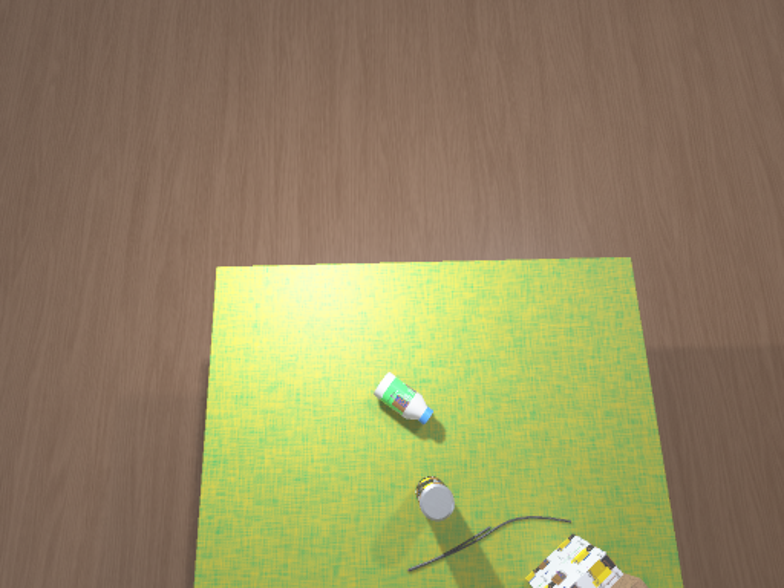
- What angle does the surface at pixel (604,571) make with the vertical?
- 90 deg
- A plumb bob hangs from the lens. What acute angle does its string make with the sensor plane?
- 75 deg
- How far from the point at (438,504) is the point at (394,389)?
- 20.7cm
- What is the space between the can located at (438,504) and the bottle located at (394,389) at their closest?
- 8.8cm
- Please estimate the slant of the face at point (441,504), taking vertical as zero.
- 89 deg
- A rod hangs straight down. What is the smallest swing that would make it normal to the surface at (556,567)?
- 90 deg
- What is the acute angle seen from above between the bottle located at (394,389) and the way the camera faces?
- 54 deg
